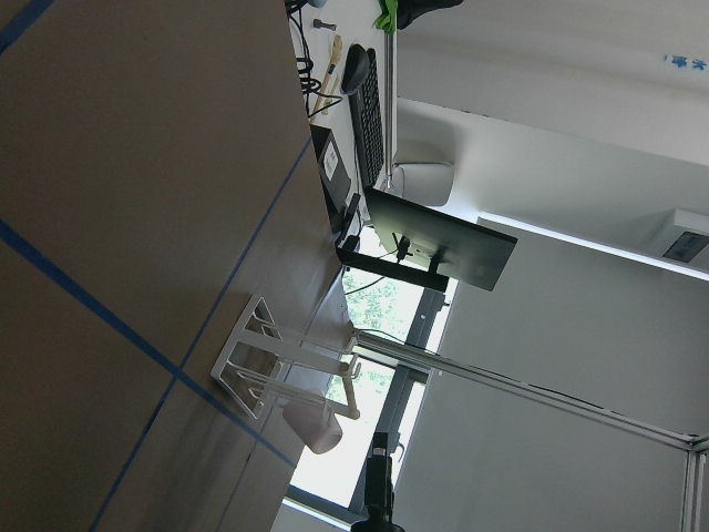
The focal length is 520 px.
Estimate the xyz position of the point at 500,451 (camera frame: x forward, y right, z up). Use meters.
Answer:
(2.353, 0.663, -0.835)

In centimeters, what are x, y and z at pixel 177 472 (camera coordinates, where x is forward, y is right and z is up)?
(68.5, -23.6, -27.1)

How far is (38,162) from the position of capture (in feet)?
1.15

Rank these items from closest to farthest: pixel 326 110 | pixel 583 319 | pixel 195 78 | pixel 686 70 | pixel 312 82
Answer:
pixel 195 78 < pixel 312 82 < pixel 326 110 < pixel 686 70 < pixel 583 319

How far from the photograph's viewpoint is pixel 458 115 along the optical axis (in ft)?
7.55

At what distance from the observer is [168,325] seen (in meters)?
0.56

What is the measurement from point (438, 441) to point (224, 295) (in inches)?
77.87

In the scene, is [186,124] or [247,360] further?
[247,360]

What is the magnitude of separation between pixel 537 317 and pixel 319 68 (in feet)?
6.57

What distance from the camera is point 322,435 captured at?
77.8 cm

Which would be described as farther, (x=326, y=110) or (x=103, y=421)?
(x=326, y=110)

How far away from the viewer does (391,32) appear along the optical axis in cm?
130.7

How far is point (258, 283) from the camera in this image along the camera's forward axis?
2.497 ft

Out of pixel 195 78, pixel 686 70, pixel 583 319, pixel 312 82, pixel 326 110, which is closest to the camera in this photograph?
pixel 195 78

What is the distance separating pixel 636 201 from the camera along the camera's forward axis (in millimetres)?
2352

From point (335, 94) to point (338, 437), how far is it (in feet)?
2.30

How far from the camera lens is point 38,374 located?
1.331 ft

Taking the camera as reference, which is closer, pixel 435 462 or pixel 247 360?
pixel 247 360

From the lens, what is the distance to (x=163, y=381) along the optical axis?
587 mm

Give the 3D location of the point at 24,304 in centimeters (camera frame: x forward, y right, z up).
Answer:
(37.5, -24.1, -2.6)

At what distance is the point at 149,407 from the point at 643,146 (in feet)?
7.16

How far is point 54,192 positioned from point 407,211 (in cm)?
74.6

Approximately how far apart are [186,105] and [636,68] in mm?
2264
